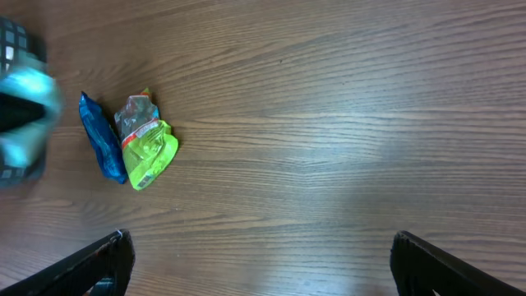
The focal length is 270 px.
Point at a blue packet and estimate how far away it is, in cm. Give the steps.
Pixel: (101, 135)
Opposite edges: (85, 93), (120, 182)
Size in the image = √((120 − 85)² + (182 − 93)²) = 96 px
True size ≈ 18.8 cm
Depth = focal length × true size / size in the image = 270 × 18.8 / 96 = 52.9 cm
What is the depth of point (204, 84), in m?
0.474
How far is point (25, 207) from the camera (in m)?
0.625
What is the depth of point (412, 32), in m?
0.367
